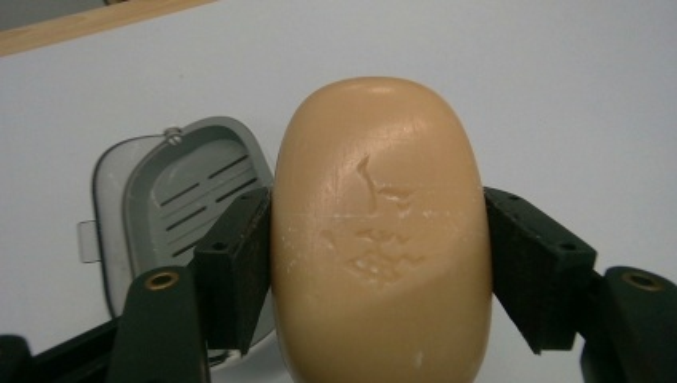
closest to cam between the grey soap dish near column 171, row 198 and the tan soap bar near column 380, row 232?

the tan soap bar

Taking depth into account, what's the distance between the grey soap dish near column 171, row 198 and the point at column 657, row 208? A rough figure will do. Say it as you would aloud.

thirty-one centimetres

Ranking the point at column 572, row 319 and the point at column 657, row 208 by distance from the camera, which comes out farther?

the point at column 657, row 208

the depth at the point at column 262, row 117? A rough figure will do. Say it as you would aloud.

twenty-six centimetres

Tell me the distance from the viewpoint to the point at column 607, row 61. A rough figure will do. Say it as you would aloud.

twenty-nine centimetres

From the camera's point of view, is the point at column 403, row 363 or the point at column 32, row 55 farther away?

the point at column 32, row 55

